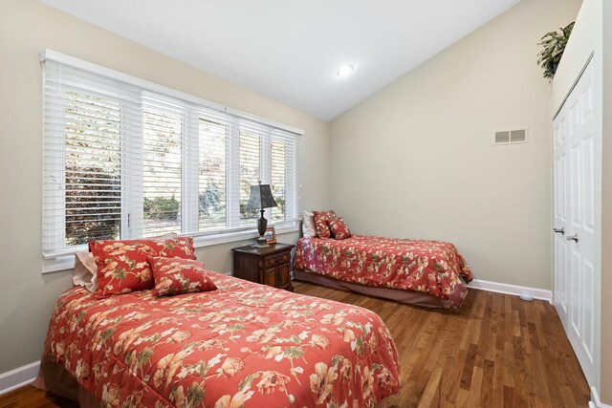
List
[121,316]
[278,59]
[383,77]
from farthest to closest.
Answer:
[383,77]
[278,59]
[121,316]

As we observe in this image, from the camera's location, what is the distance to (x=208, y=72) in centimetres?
298

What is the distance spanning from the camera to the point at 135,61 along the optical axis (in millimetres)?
2398

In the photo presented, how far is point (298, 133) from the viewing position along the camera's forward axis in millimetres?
4207

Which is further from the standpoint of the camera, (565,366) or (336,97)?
(336,97)

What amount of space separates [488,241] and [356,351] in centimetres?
315

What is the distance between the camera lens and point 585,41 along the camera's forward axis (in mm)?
1816

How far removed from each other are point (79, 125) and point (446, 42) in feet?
13.7

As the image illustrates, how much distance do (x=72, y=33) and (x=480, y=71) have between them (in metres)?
4.25

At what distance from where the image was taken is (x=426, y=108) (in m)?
4.09

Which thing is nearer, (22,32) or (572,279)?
(22,32)

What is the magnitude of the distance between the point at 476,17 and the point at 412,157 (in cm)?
180

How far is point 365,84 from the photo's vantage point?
418cm

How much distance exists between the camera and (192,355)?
113 centimetres

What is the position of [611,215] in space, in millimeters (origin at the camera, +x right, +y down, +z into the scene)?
(1583, 59, 1507)

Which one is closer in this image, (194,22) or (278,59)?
(194,22)

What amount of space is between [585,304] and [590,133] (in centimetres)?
108

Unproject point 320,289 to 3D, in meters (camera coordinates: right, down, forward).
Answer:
(0.19, 1.11, 3.79)

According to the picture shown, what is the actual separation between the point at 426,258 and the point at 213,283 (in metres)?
2.22

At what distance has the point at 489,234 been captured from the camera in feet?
12.0

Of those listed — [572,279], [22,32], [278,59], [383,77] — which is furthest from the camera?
[383,77]

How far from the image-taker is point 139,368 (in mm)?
1174

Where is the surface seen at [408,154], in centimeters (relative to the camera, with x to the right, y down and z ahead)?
(150, -72, 424)
